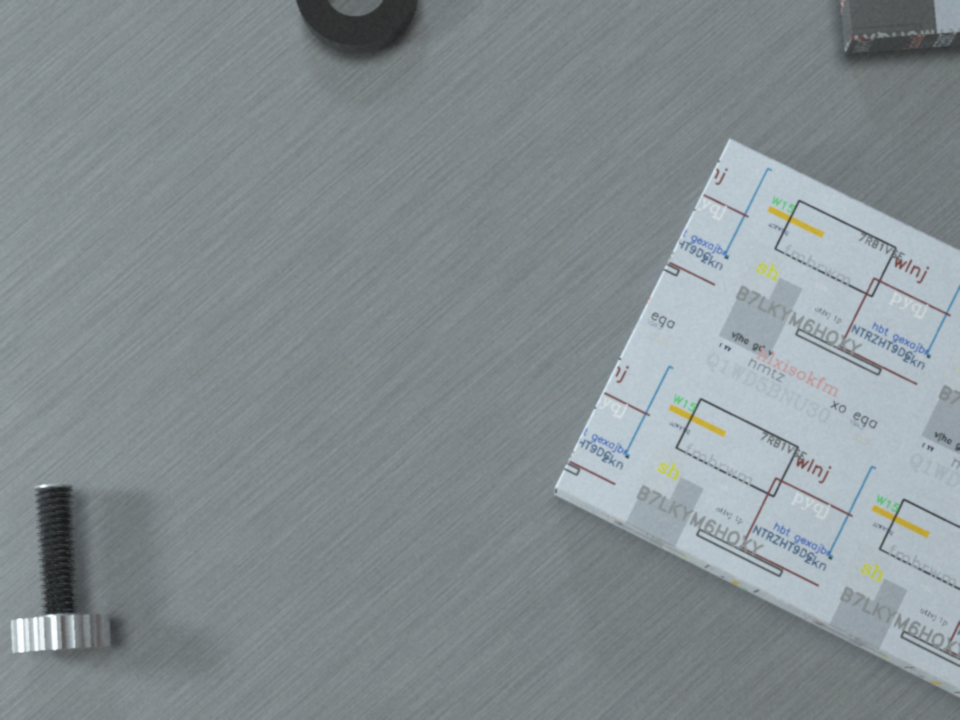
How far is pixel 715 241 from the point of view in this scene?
1326 mm

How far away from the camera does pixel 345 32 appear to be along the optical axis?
137.3cm

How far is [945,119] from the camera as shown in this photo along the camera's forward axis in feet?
4.531

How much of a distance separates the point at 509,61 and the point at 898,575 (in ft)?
1.070

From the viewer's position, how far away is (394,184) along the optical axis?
1383mm

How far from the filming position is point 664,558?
1358 mm

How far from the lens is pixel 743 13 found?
138.9cm

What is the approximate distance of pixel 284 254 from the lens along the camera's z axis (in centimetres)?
138.0

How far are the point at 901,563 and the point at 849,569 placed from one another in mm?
25

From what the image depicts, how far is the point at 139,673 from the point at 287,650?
7.4cm

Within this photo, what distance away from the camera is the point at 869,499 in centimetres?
131.0

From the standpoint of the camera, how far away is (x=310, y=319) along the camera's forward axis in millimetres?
1376

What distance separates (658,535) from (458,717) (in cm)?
14.0

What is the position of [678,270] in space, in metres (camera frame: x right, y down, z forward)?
(0.096, -0.043, 1.324)

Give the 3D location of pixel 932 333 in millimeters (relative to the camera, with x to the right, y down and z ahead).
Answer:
(219, -13, 1318)

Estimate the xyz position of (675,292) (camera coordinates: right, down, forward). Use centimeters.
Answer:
(9.5, -3.3, 132.3)

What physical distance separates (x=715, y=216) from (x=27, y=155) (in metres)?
0.352

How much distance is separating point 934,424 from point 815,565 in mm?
89
